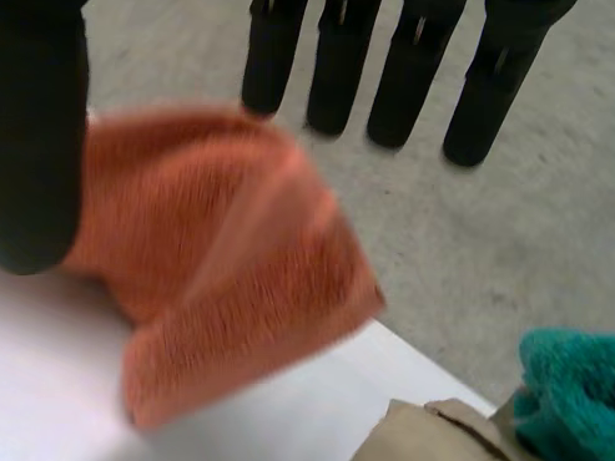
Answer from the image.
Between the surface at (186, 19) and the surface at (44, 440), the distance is 63.8 cm.
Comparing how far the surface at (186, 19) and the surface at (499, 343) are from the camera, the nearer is the surface at (499, 343).
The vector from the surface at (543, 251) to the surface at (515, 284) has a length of 4.5 cm.
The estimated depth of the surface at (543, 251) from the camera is 53.7 cm.
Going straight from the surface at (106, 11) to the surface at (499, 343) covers 72.5 cm.
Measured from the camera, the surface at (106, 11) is 74.4 cm away.
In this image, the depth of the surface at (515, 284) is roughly 54.9 cm.
